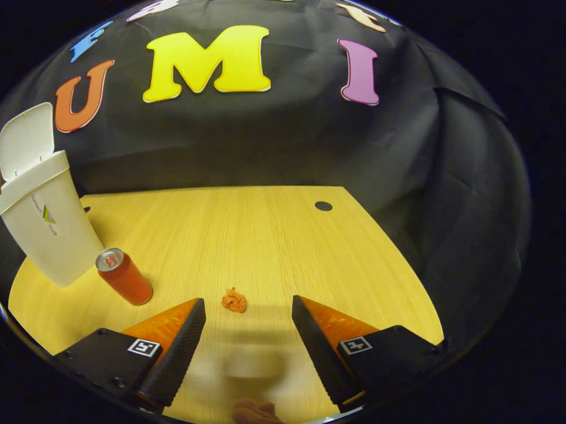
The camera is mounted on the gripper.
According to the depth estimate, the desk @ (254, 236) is four hundred twenty-seven millimetres from the camera.
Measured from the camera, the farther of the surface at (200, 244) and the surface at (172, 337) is the surface at (200, 244).
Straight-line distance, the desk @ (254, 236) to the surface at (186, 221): one hundred eighty-nine millimetres.
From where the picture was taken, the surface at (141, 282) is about two hundred thirteen millimetres away.
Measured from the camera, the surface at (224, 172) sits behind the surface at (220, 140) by eighty-seven millimetres.
